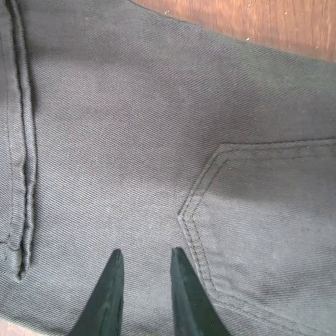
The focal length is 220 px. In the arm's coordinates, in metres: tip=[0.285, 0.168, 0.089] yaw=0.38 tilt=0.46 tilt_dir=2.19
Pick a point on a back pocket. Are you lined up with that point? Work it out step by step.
Back pocket: pixel (320, 216)
Spot straight below the gripper: (157, 207)
Gap right in the image ≈ 0.108 m
Gap up in the image ≈ 0.000 m
Image right, in the arm's axes = (cos(yaw), sin(yaw)) = (cos(0.38), sin(0.38)) = (0.929, 0.371)
Image up, in the arm's axes = (-sin(yaw), cos(yaw)) = (-0.371, 0.929)
Move = gap right · image right + gap up · image up = 0.108 · (0.929, 0.371) + 0.000 · (-0.371, 0.929) = (0.100, 0.040) m
Goal = tip + move = (0.285, 0.168) + (0.100, 0.040) = (0.385, 0.208) m
Length of the move = √(0.100² + 0.040²) = 0.108 m
Lined up (within 0.02 m)? 0.108 ≥ 0.02, so no
